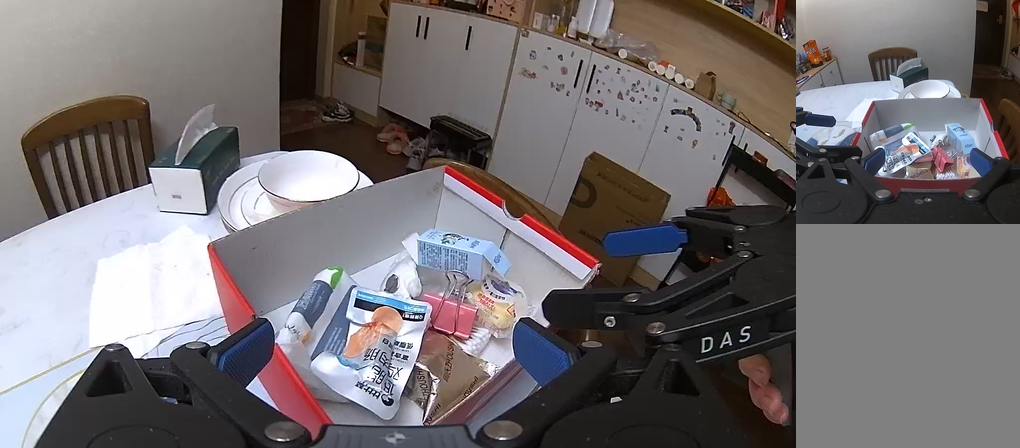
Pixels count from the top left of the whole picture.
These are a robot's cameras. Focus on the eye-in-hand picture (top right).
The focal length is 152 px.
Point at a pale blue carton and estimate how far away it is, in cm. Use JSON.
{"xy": [959, 136], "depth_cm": 29.0}
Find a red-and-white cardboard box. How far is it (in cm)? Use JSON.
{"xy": [927, 108], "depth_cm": 37.8}
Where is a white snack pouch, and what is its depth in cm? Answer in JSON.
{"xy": [901, 154], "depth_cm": 29.9}
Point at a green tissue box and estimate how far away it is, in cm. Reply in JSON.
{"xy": [909, 76], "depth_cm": 56.4}
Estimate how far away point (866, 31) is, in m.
1.070
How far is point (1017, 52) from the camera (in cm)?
228.0
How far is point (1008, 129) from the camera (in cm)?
51.5
